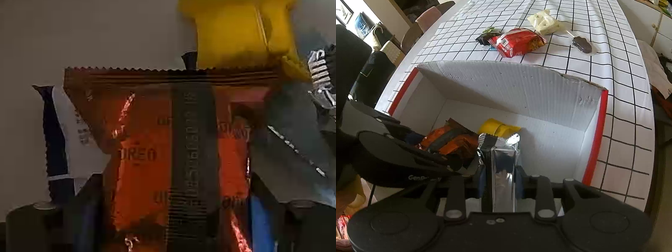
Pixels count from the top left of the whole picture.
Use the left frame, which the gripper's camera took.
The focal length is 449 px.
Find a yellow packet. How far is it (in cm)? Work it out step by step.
Location: (244, 32)
Endpoints: (196, 43), (293, 32)
Span in pixels = √((293 - 196)² + (43 - 32)²) = 98 px
True span ≈ 4.3 cm
Distance from the camera = focal length · true span / span in pixels = 449 · 4.3 / 98 = 19.7 cm
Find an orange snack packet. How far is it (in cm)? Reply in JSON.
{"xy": [178, 170], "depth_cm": 12.5}
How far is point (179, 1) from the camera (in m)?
0.197
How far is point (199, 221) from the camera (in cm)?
11.7
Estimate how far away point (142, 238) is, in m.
0.116
